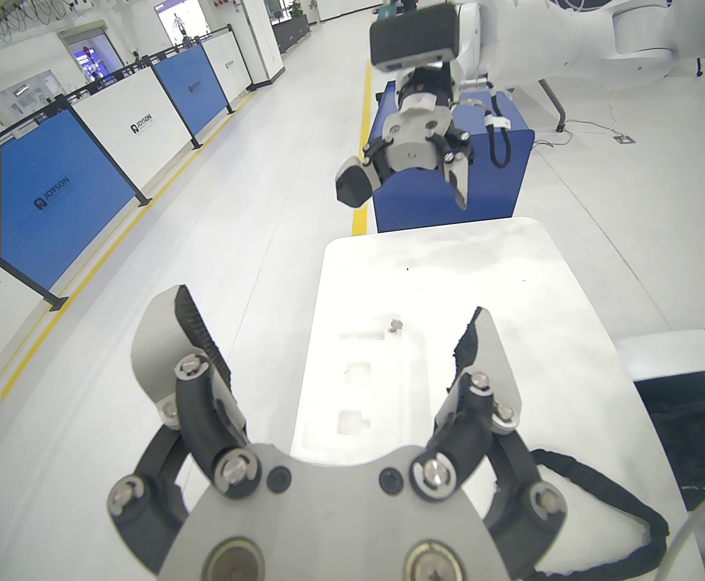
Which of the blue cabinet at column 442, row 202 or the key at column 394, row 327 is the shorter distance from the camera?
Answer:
The key is nearer.
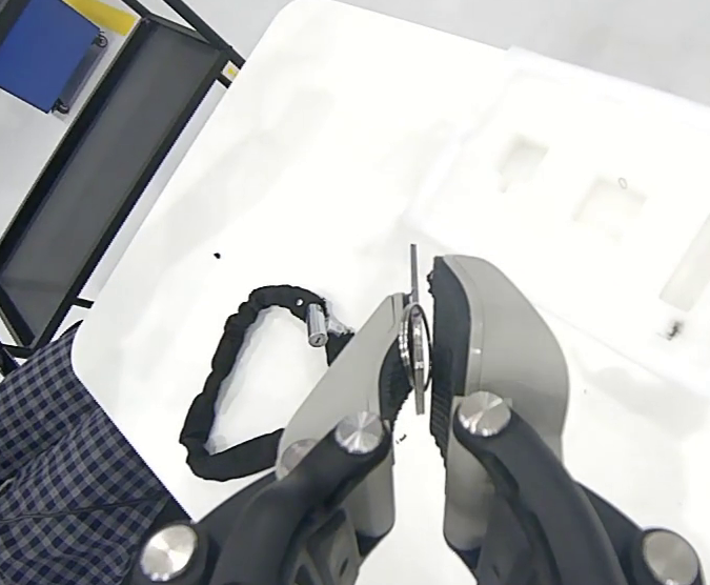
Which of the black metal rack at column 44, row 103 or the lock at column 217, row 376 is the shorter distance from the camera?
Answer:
The lock is nearer.
